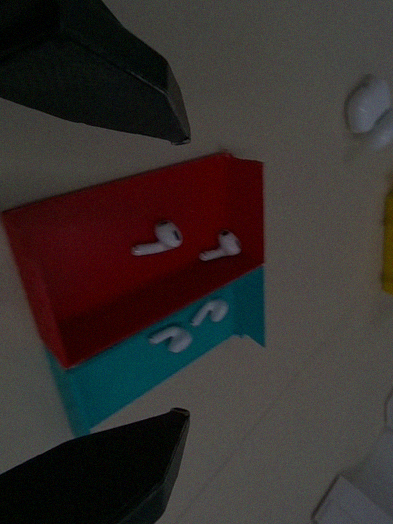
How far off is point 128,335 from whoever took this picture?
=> Its depth is about 0.21m.
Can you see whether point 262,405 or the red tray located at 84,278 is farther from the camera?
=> It's point 262,405.
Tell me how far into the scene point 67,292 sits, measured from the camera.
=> I'd say 0.21m.
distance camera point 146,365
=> Its depth is about 0.26m.
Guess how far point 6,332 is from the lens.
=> 0.19m from the camera.
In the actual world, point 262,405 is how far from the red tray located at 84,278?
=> Best guess: 0.27m.
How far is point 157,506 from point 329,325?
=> Best guess: 0.42m.
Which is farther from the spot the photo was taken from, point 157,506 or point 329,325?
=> Point 329,325, by depth.
